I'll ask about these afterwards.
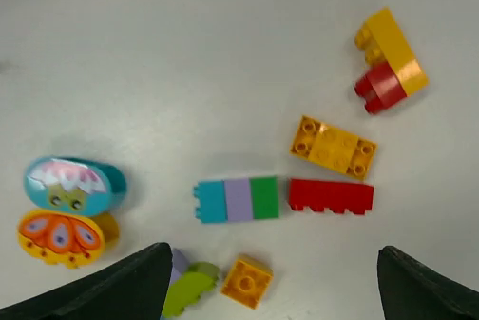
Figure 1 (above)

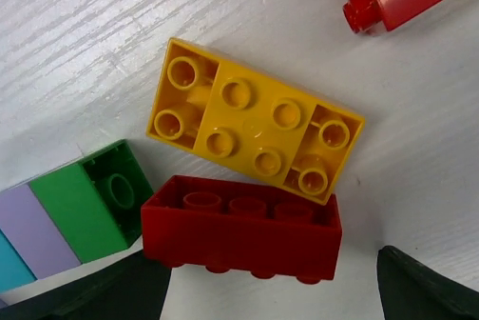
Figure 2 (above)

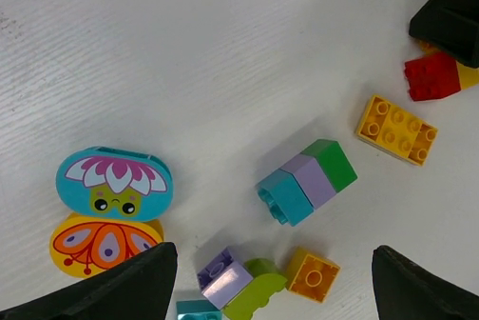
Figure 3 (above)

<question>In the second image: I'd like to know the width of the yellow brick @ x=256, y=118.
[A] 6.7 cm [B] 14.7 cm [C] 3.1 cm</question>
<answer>[C] 3.1 cm</answer>
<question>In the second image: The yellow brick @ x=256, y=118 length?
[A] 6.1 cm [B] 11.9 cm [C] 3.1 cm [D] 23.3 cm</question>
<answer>[A] 6.1 cm</answer>
